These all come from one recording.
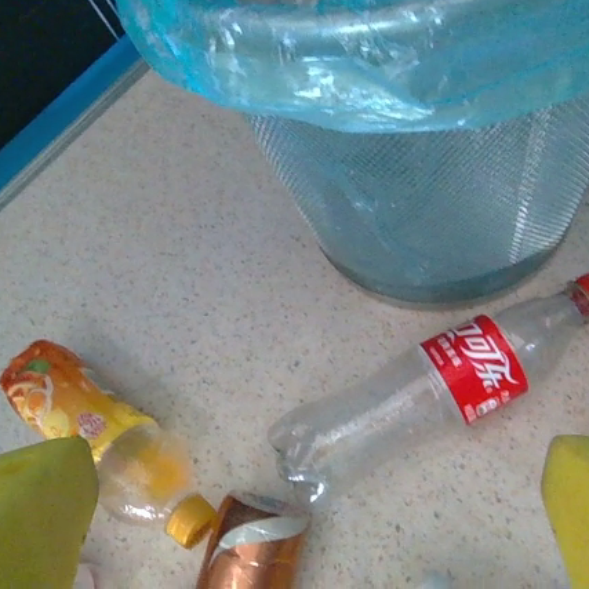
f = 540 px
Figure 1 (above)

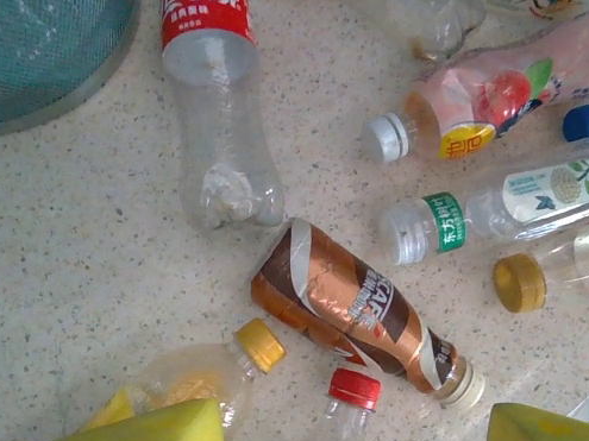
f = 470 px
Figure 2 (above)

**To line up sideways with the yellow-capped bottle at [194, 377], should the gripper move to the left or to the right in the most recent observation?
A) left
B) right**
A

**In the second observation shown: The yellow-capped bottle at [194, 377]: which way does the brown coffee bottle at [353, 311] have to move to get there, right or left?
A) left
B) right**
A

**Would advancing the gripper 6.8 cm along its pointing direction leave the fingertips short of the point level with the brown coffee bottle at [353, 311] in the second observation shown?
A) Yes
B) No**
A

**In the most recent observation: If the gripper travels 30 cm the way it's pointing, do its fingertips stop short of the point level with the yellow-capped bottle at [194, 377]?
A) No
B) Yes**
A

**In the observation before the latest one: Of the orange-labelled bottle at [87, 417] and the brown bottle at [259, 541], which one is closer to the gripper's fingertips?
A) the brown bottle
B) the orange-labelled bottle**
A

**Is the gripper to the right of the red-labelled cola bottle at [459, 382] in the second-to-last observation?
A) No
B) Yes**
A

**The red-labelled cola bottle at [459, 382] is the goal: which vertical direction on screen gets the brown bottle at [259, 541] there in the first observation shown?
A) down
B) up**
B

